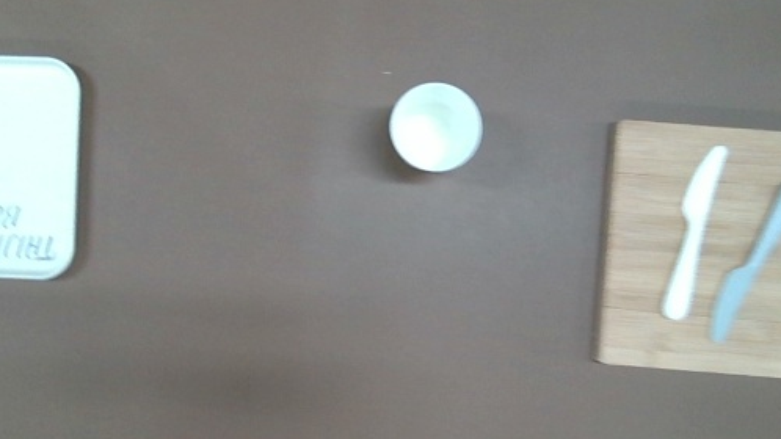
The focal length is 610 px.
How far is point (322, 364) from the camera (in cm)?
60.5
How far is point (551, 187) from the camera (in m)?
0.601
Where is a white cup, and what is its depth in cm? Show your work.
Pixel: (435, 126)
Opposite edges: (416, 87), (456, 167)
Span in pixels = √((456 - 416)² + (167 - 87)²) = 89 px
Physical span ≈ 7.8 cm
Depth = focal length · physical span / span in pixels = 610 · 7.8 / 89 = 53.5 cm
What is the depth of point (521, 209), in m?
0.602
